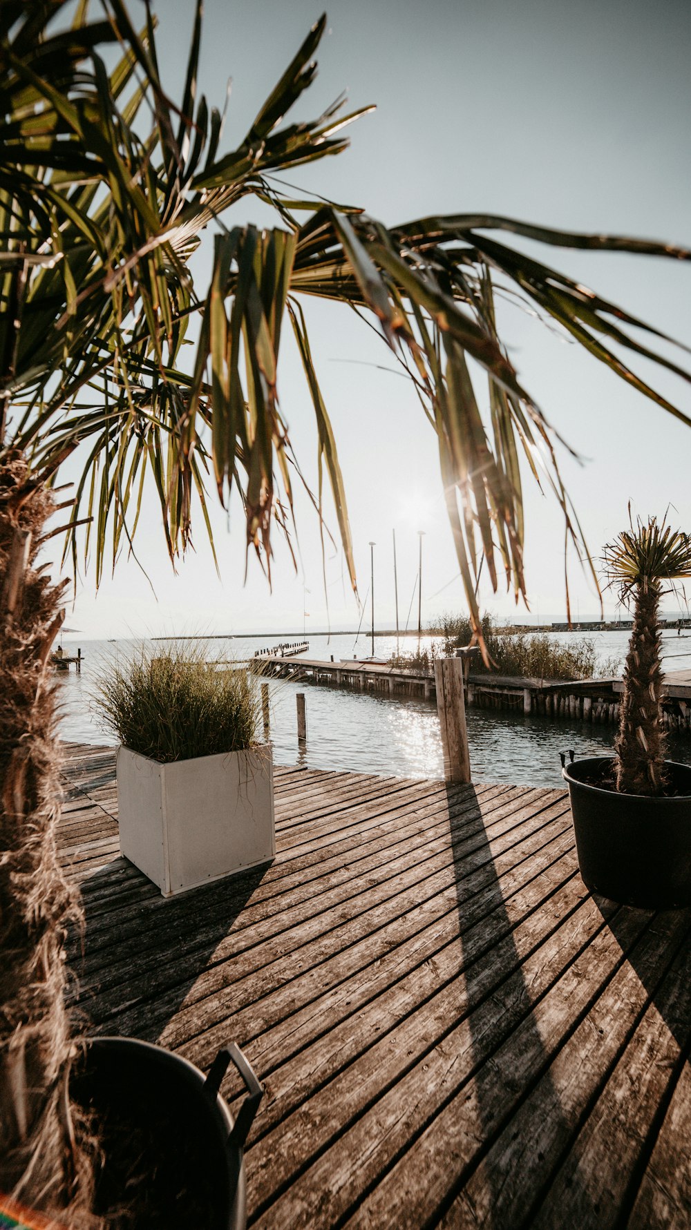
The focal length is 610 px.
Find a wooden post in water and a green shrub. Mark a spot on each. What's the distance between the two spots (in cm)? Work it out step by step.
Wooden post in water: pixel (452, 718), depth ≈ 369.4 cm
Green shrub: pixel (179, 705), depth ≈ 251.6 cm
Difference in the image plane ≈ 134.8 cm
Depth difference = 369.4 - 251.6 = 117.8 cm
Total distance = √(difference in the image plane² + depth difference²) = √(134.8² + 117.8²) = 179.0 cm
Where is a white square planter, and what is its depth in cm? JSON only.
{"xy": [196, 815], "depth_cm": 243.1}
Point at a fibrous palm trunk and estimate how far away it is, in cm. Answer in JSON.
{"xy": [642, 702], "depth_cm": 230.7}
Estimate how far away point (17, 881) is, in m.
1.09
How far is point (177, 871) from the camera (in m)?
2.39
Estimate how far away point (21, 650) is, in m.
1.12
